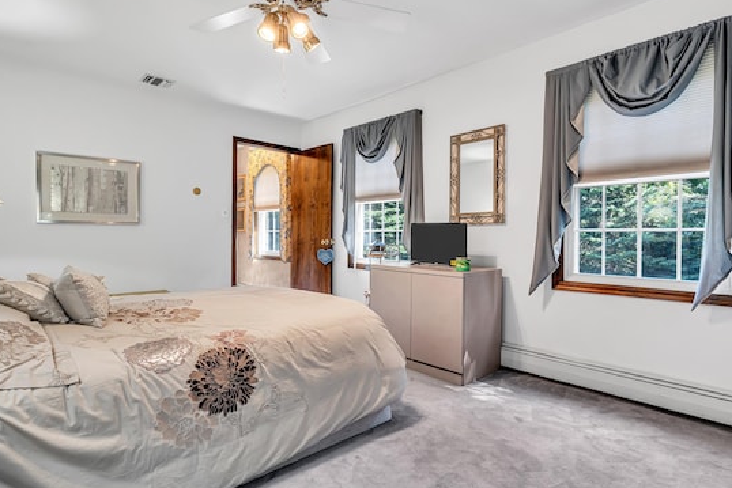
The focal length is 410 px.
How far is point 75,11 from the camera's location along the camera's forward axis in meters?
2.92

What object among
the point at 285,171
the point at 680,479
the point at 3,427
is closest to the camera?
the point at 3,427

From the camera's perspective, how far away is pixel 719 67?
2309mm

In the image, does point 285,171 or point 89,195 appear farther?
point 285,171

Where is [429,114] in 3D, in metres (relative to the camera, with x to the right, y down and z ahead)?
(0.65, -1.31, 4.11)

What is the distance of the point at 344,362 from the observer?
2.11 metres

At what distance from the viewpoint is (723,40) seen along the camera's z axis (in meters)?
2.31

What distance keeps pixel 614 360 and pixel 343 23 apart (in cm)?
315

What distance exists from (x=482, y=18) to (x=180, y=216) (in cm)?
370

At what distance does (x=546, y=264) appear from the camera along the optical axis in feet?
10.2

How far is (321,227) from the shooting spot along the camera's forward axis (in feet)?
17.8

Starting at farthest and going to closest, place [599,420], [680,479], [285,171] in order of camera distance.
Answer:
[285,171] → [599,420] → [680,479]

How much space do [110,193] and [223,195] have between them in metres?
1.16

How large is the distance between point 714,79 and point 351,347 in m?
2.65

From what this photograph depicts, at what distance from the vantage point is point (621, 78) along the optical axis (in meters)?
2.72

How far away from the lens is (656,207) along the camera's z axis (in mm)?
2752

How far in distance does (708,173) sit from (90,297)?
3508mm

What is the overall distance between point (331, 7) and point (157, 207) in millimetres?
3174

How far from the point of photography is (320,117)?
18.0 feet

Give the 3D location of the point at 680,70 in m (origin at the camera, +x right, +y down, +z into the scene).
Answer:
(1.96, -1.08, 2.44)

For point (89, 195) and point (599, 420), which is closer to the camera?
point (599, 420)

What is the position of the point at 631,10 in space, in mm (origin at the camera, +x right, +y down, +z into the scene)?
(1856, -1629, 2741)

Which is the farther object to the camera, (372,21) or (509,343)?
(509,343)
